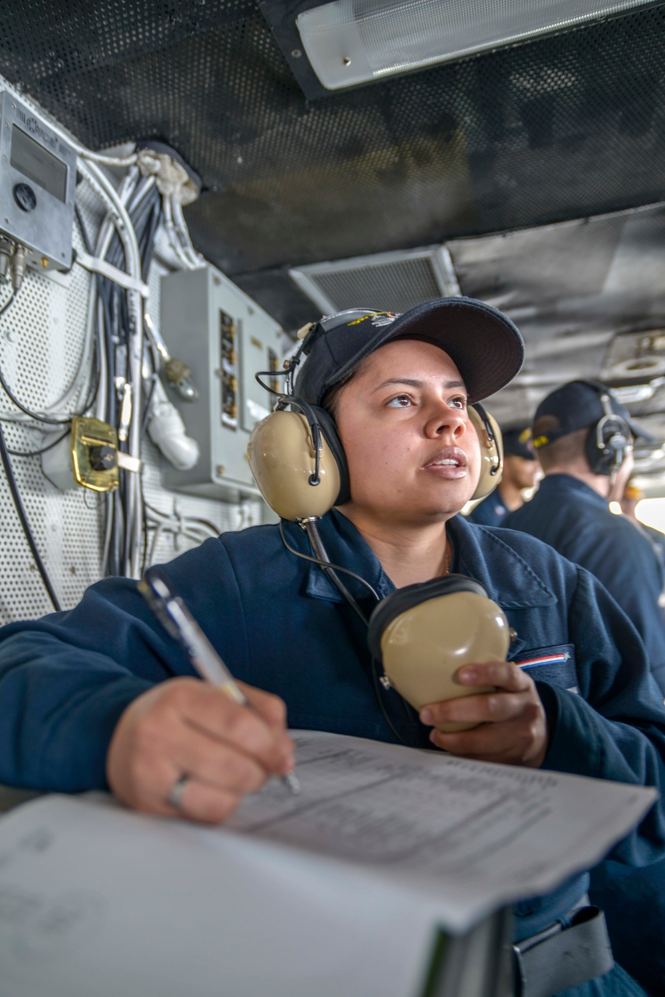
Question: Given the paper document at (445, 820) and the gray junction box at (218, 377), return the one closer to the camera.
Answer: The paper document.

